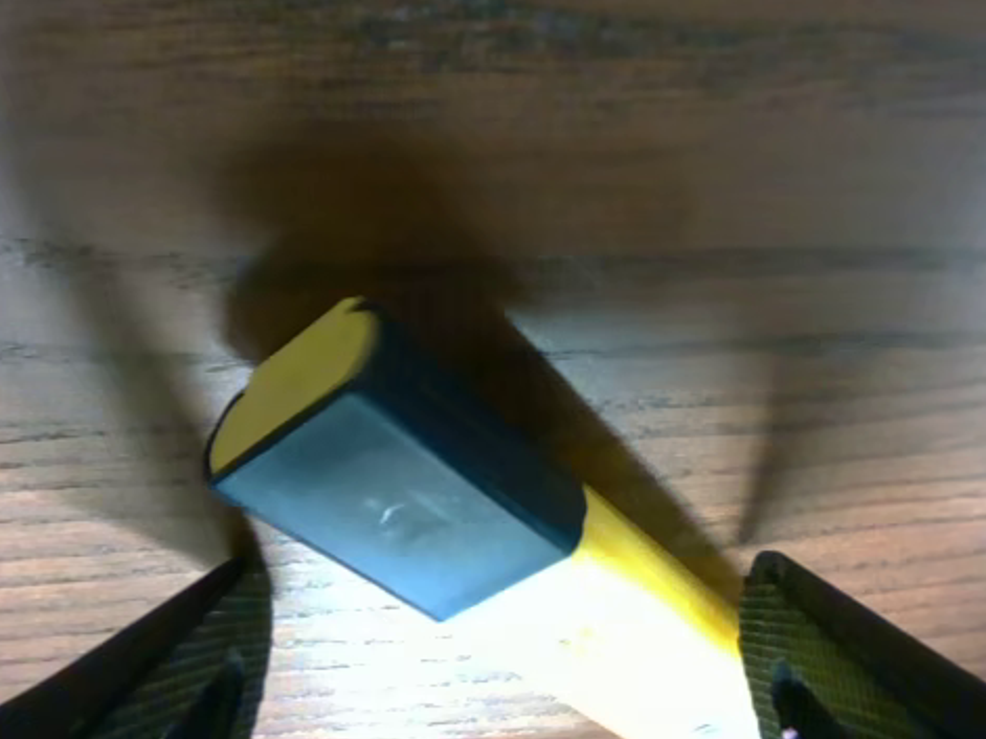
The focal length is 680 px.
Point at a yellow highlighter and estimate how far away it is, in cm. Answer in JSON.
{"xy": [363, 455], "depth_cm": 6.1}
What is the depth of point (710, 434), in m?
0.088
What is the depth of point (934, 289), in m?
0.077
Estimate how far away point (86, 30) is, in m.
0.055
